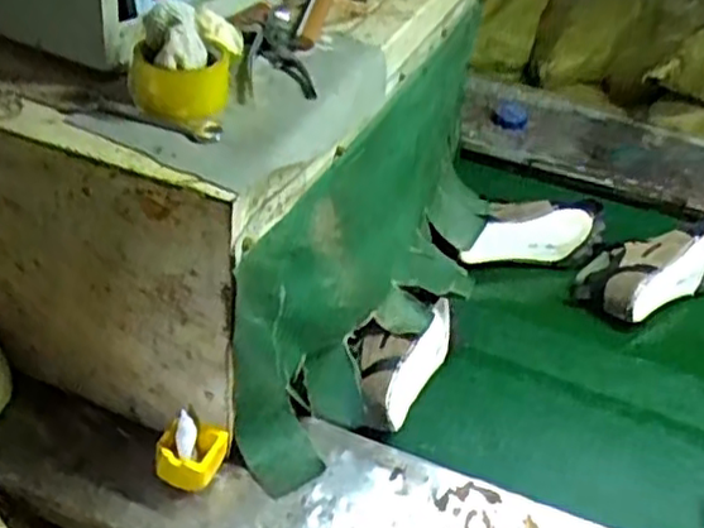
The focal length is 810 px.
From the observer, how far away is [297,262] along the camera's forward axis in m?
0.834

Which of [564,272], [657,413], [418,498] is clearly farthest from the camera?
[564,272]

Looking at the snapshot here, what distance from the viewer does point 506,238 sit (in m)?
1.256

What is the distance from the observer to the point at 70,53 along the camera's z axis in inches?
32.39

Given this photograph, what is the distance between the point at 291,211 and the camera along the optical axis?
81.4 centimetres

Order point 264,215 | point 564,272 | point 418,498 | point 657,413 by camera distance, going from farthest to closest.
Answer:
1. point 564,272
2. point 657,413
3. point 418,498
4. point 264,215

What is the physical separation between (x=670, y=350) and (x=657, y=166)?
0.393 meters

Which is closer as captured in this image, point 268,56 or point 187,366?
point 187,366

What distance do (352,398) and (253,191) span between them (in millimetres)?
338

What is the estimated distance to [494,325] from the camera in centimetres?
117.5

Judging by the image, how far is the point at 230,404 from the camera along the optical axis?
830mm

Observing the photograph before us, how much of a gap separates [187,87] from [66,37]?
0.153m

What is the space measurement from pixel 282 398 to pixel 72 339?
0.779 ft

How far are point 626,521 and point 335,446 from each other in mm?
382

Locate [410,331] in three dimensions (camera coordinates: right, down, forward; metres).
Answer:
(0.074, 0.087, 1.037)

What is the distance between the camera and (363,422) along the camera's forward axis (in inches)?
38.32

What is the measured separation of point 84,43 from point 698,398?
89.4cm

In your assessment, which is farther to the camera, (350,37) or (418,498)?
(350,37)

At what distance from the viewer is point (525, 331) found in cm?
117.4

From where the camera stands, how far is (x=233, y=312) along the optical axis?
0.754 metres

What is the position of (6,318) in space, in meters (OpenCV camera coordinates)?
(-0.389, 0.062, 0.899)

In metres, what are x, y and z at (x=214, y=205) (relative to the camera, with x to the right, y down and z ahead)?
(-0.119, -0.051, 0.692)

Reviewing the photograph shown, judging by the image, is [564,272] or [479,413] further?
[564,272]
